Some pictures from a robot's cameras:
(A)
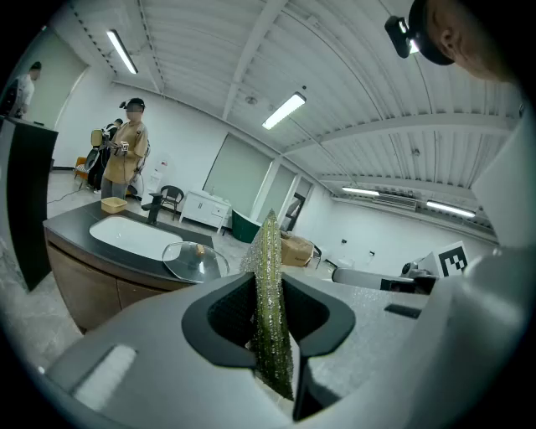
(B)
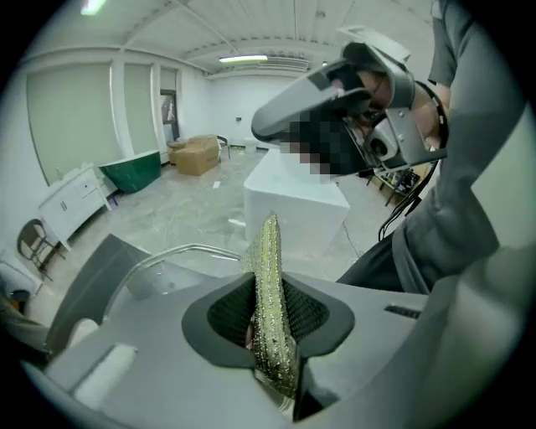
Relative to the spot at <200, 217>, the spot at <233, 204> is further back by 0.25 m.
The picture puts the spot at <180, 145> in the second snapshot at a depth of 2.31 m.
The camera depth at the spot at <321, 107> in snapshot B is 0.10 m.
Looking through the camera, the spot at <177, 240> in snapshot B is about 1.08 m away.
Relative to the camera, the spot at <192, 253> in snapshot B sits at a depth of 0.99 m.
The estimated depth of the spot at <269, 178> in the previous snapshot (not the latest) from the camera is 3.87 m.
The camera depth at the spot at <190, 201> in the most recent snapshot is 1.59 m.
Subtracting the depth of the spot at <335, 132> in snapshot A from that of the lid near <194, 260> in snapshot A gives -1.48 m.
